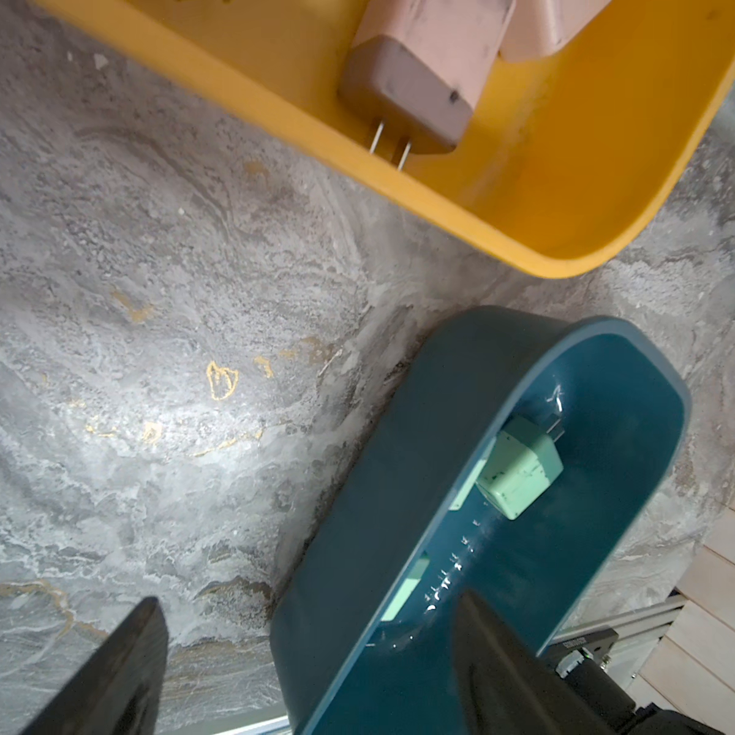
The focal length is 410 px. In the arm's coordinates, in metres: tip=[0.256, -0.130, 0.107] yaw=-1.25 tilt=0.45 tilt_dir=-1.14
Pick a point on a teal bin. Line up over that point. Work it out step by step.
Teal bin: at (366, 675)
Going straight down, the gripper lands at: (214, 415)
Error right in the image ≈ 0.078 m
Error up in the image ≈ -0.197 m
Image right, in the arm's axes = (cos(yaw), sin(yaw)) = (cos(-1.25), sin(-1.25)) = (0.315, -0.949)
Image up, in the arm's axes = (-sin(yaw), cos(yaw)) = (0.949, 0.315)
Move = error right · image right + error up · image up = 0.078 · (0.315, -0.949) + (-0.197) · (0.949, 0.315) = (-0.162, -0.136) m
Target = tip + move = (0.256, -0.130) + (-0.162, -0.136) = (0.094, -0.266) m
Distance to move = √((-0.162)² + (-0.136)²) = 0.212 m
Lined up already (within 0.02 m)? 0.212 ≥ 0.02, so no
